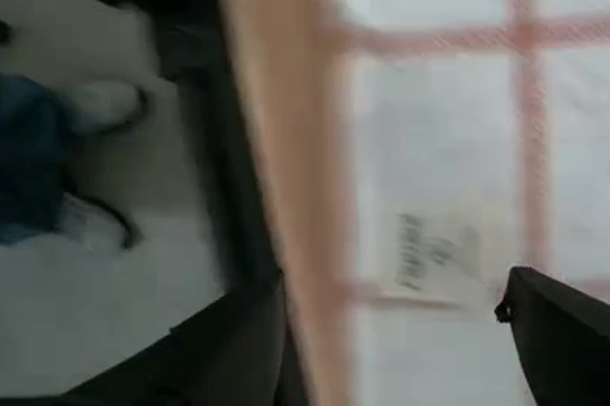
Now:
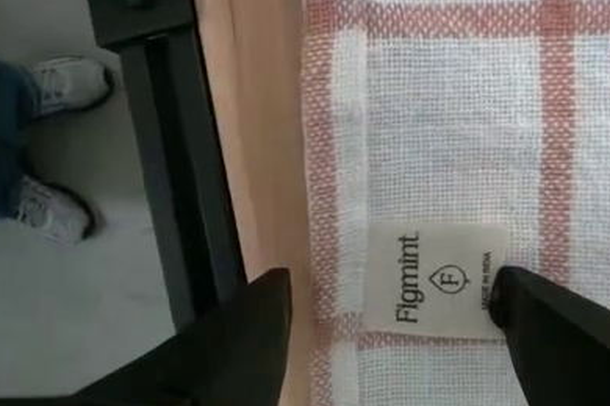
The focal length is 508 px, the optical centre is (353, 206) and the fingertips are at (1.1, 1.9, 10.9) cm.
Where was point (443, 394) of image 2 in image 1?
[445, 347]
